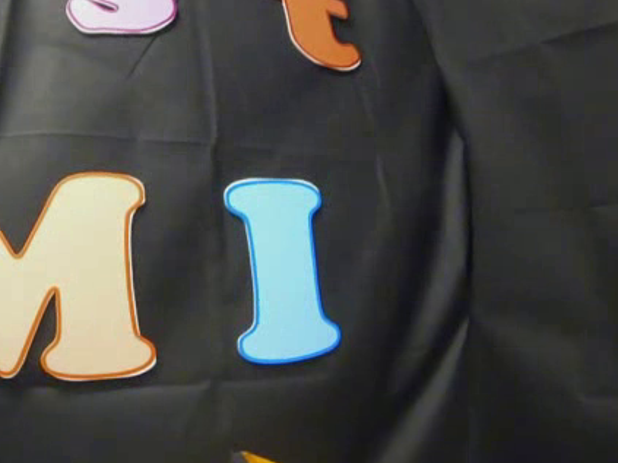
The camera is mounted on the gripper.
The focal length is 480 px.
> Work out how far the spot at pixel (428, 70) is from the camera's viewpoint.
43.8in
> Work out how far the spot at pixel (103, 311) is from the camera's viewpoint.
21.1in
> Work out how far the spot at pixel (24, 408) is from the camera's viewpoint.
17.9in
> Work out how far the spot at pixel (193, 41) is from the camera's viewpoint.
29.4in
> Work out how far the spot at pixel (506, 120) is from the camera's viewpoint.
38.2in
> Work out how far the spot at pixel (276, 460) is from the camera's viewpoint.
24.8in
